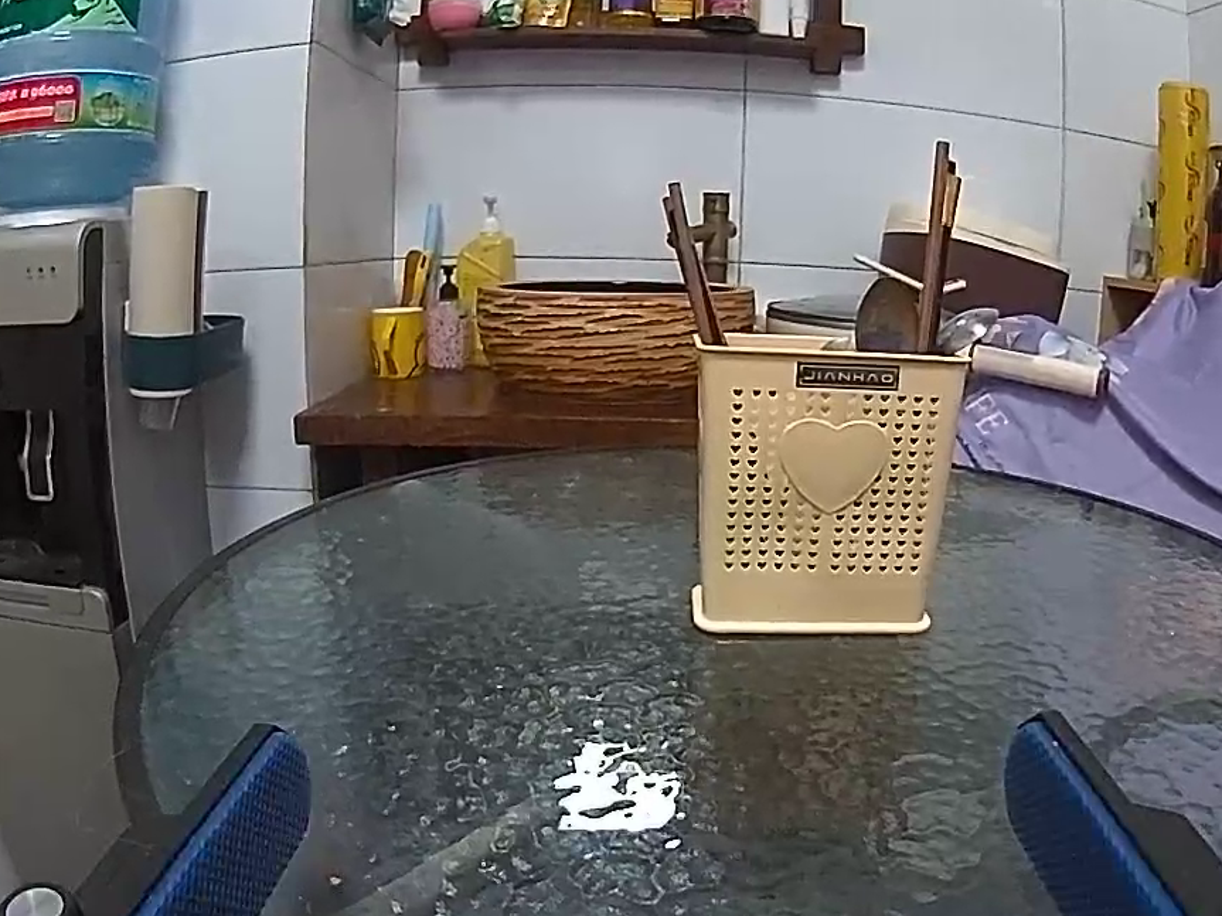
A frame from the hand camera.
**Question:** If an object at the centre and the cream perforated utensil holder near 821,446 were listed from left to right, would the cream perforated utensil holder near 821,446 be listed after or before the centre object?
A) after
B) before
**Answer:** A

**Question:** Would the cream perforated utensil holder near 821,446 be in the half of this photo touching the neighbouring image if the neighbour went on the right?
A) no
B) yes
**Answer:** B

